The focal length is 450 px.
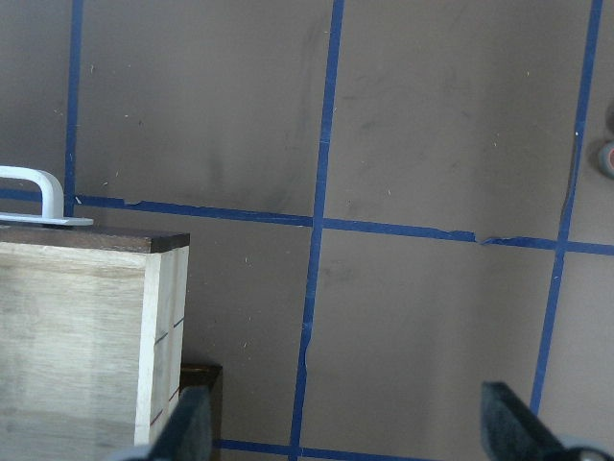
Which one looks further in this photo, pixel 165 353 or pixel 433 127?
pixel 433 127

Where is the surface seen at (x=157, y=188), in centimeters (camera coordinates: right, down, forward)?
(-14.6, -4.2, 43.3)

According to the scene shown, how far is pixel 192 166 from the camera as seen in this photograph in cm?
43.0

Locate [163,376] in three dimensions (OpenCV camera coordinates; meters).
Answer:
(-0.096, 0.095, 0.294)

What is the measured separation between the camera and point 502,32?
410mm

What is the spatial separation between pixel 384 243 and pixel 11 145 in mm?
375

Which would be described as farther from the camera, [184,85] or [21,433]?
[184,85]

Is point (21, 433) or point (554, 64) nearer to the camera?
point (21, 433)

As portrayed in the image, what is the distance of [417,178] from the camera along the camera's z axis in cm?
42.7

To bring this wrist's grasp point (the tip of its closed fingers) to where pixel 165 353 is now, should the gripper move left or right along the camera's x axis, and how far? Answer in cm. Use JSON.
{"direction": "left", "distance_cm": 10.7}

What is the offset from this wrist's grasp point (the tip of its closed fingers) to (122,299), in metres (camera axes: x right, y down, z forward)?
(-0.146, -0.010, 0.160)

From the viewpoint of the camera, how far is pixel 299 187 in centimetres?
43.0

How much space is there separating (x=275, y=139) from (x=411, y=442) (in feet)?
1.104

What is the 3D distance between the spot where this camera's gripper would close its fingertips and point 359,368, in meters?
0.304

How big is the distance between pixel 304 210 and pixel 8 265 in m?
0.245

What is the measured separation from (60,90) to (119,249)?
0.844 ft

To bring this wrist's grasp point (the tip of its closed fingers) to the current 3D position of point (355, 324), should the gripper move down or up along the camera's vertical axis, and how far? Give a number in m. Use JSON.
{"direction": "down", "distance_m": 0.034}

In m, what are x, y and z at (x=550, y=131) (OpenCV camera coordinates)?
(0.229, -0.096, 0.420)

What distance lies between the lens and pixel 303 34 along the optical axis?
41.3 cm

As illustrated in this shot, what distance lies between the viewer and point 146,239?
25.2cm

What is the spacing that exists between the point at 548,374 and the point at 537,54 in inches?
12.28

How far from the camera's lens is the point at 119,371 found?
0.323 m

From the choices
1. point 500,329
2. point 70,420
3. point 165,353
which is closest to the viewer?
point 165,353

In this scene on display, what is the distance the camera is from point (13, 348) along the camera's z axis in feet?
1.057

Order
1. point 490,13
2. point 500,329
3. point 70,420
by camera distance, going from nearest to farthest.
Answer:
1. point 70,420
2. point 490,13
3. point 500,329

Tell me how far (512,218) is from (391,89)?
17.0 centimetres

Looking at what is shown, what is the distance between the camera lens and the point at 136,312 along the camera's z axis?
0.321m
